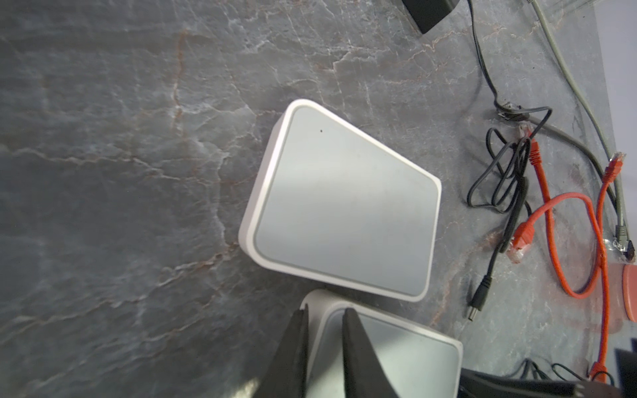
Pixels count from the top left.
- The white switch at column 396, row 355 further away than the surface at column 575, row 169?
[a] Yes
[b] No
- [b] No
